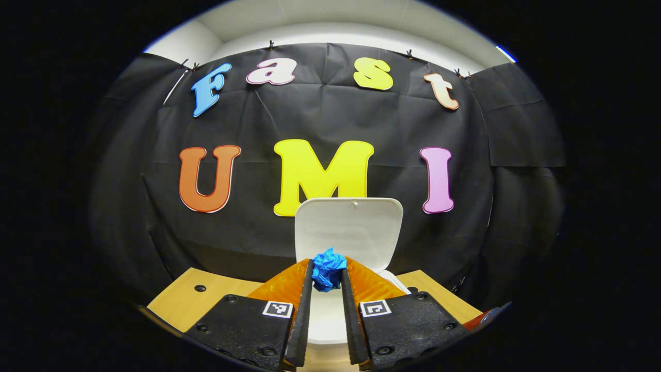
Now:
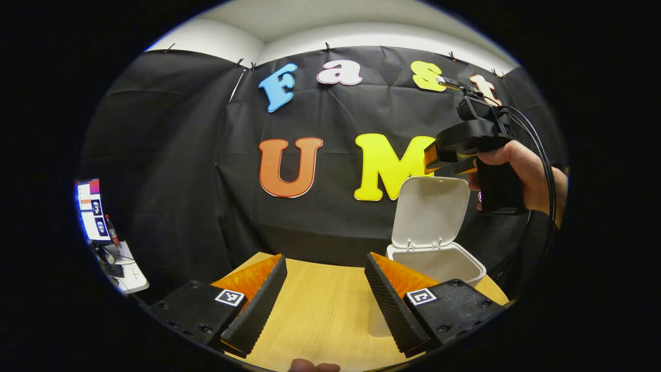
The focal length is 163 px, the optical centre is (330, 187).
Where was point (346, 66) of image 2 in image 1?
[282, 64]
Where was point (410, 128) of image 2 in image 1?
[340, 131]
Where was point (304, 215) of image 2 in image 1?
[223, 232]
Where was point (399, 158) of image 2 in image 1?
[325, 167]
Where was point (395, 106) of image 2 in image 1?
[326, 106]
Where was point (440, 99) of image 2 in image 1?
[382, 99]
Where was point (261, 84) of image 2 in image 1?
[194, 87]
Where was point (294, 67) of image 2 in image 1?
[229, 67]
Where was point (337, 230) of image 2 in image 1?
[258, 248]
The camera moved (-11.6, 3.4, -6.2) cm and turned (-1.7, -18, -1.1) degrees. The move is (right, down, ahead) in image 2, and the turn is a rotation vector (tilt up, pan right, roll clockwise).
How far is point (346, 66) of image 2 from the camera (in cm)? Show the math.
Same point in image 1: (282, 64)
Lens distortion: too large to triangulate
Estimated depth ≈ 58.3 cm
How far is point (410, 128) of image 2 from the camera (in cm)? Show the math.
Same point in image 1: (340, 131)
Lens distortion: too large to triangulate
Estimated depth ≈ 56.5 cm
